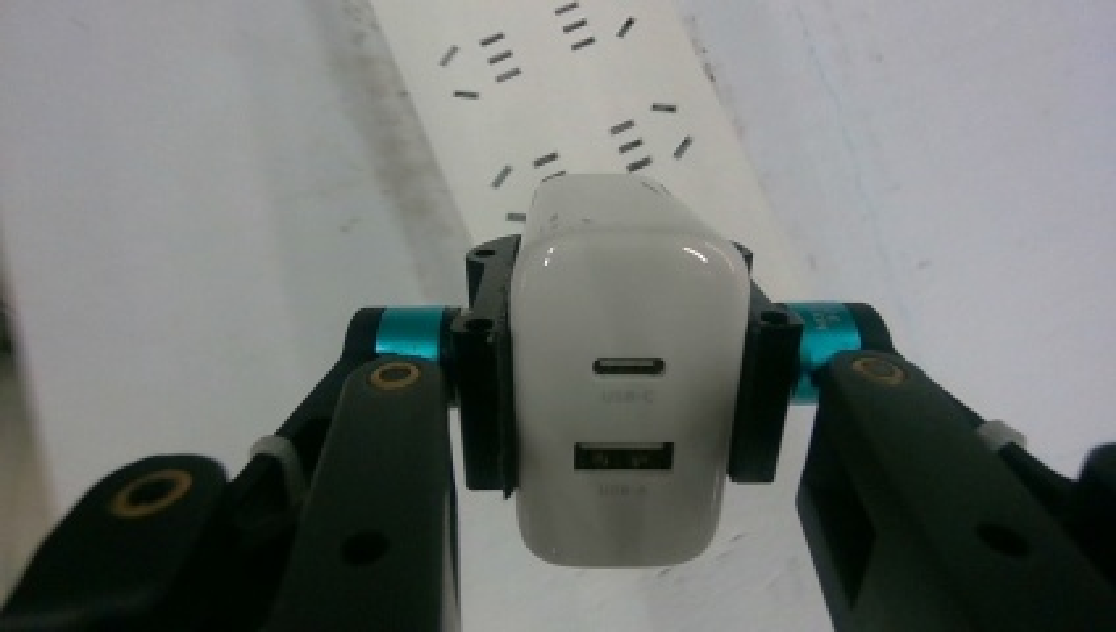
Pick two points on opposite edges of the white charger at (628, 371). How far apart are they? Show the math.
Physical size ≈ 3.3 cm
Opposite edges: (514, 371), (738, 371)
Size in the image = 738 - 514 = 224 px
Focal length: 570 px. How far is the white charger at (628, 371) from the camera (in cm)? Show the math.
Depth = focal length · physical size / size in the image = 570 · 3.3 / 224 = 8.4 cm
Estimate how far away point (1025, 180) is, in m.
0.202
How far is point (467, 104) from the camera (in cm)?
17.5
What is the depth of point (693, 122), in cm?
17.4
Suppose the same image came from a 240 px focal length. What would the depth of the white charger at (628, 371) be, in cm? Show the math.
Depth = focal length · physical size / size in the image = 240 · 3.3 / 224 = 3.5 cm
